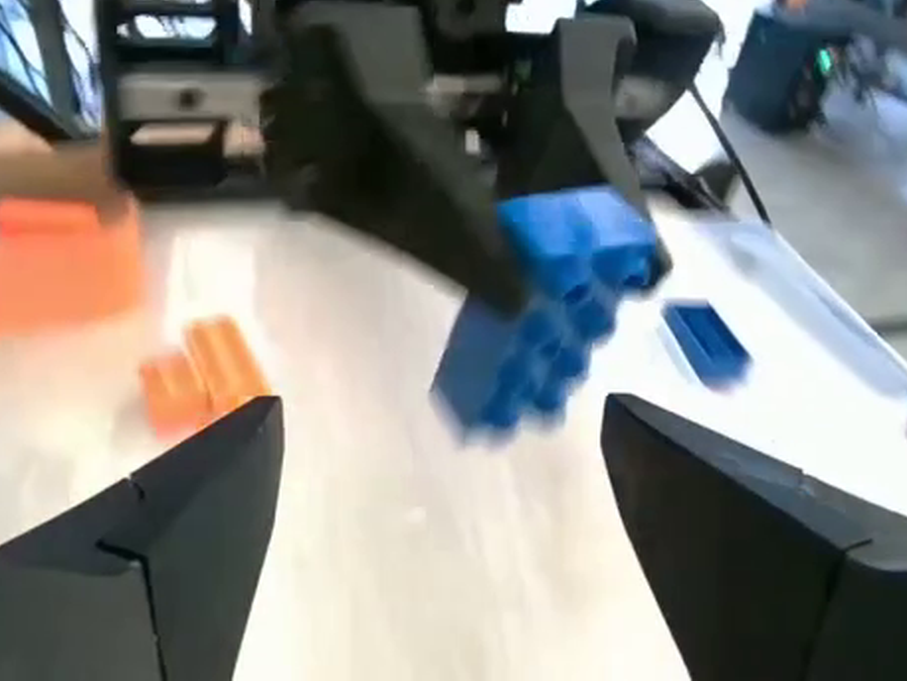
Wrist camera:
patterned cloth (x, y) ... Not in view.
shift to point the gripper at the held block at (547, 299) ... Right by 2.1 centimetres and up by 1.2 centimetres.
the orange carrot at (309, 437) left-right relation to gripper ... No orange carrot visible.
